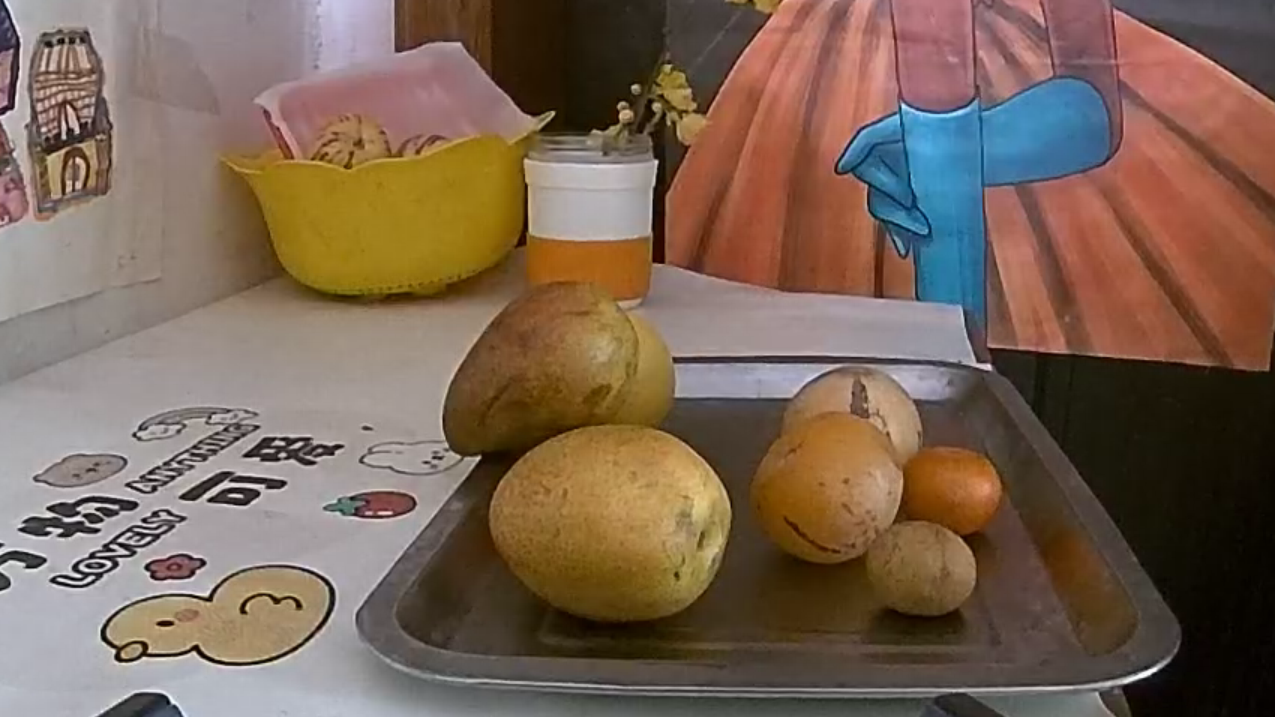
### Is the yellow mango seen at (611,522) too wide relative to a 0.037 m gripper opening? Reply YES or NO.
YES

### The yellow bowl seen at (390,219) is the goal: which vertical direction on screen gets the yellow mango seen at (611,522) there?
up

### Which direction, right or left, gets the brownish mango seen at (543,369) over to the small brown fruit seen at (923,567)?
right

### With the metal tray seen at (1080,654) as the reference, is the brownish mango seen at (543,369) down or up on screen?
up

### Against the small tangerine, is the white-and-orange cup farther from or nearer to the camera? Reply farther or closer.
farther

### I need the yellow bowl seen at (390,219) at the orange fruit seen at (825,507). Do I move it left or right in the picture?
right

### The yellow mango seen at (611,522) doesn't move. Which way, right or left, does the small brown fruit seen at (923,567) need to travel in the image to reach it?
left

